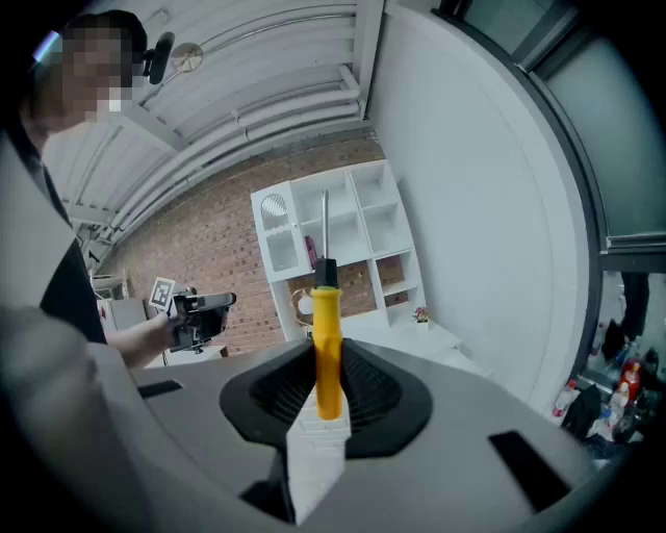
How far are pixel (x=321, y=204) and the screwdriver at (x=326, y=344) from each other?
1.306 meters
Pixel (x=276, y=199) is how far from the camera?
1.023 meters
